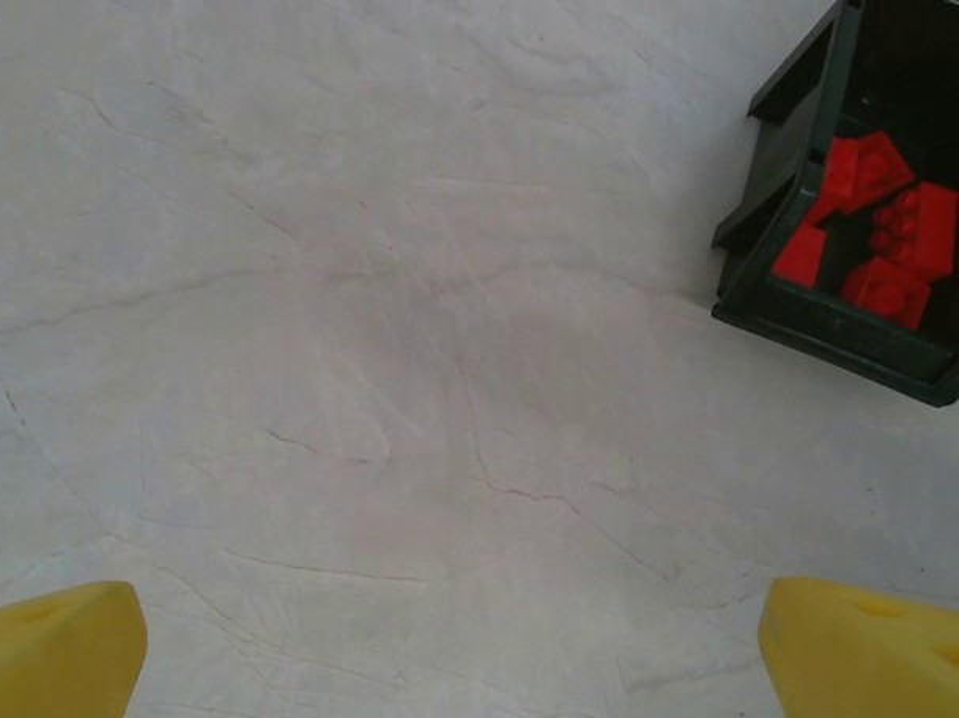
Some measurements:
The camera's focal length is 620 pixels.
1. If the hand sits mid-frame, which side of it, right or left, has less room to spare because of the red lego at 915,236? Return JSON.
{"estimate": "right"}
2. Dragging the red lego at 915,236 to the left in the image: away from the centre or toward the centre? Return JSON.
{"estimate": "toward the centre"}
